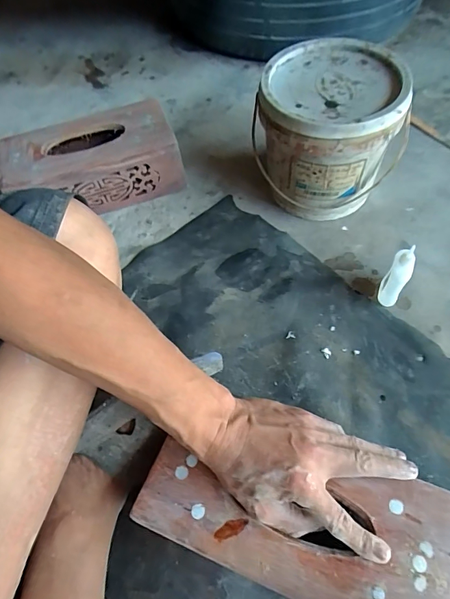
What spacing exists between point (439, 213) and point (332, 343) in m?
0.291

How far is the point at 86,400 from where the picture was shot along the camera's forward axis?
34.8 cm

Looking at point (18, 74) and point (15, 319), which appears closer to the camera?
point (15, 319)

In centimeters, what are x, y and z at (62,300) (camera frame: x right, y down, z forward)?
(-10.3, 0.1, 24.5)

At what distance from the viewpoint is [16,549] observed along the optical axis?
12.47 inches

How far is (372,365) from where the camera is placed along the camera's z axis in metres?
0.467

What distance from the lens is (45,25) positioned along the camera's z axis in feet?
3.399

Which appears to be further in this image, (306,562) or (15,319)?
(306,562)

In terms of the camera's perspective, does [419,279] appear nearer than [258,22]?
Yes

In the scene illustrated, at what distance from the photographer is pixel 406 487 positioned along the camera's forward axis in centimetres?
31.3

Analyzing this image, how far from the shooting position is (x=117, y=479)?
1.222 feet

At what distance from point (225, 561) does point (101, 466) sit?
150 millimetres

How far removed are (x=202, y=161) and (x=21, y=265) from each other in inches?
20.27

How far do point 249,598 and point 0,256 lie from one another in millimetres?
375

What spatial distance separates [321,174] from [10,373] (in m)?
0.425

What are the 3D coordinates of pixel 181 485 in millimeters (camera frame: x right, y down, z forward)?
(-38, 164, 331)

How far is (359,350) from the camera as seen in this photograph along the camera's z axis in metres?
0.475

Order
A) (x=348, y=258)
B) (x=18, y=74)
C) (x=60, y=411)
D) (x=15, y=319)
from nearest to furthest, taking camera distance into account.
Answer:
(x=15, y=319) < (x=60, y=411) < (x=348, y=258) < (x=18, y=74)

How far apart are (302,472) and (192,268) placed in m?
0.347

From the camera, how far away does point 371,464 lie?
0.304 meters

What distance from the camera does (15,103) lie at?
31.99 inches

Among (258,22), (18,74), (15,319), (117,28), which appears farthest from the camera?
(117,28)

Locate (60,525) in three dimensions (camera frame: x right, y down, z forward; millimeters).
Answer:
(-152, 209, 351)
